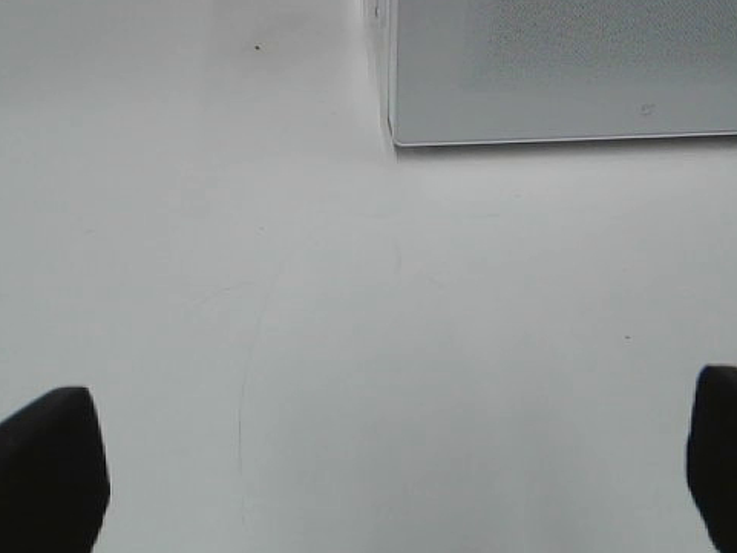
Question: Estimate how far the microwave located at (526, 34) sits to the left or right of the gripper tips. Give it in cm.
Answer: right: 8.7 cm

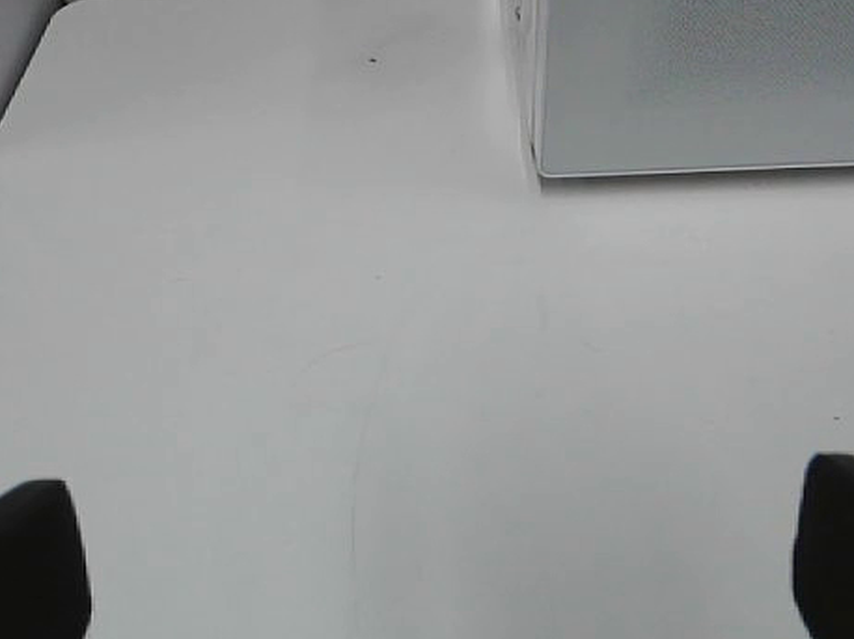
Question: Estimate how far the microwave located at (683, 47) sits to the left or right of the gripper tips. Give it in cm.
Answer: right: 12.8 cm

